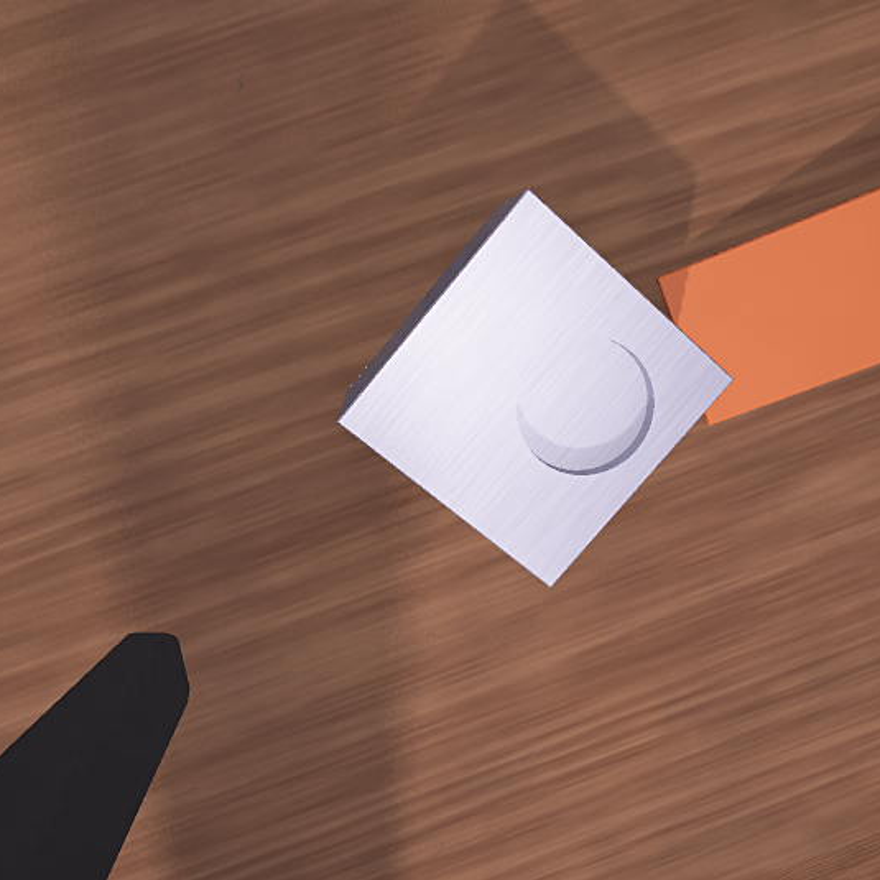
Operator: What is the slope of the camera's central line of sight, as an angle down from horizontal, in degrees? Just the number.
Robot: 77
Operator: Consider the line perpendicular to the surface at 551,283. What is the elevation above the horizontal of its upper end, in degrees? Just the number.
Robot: 90
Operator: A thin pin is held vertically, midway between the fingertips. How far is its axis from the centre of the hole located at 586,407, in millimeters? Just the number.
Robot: 34
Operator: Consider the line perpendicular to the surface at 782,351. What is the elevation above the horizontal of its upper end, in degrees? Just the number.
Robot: 78
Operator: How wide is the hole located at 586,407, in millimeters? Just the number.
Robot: 39
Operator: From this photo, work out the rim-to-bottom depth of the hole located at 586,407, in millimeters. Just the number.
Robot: 6
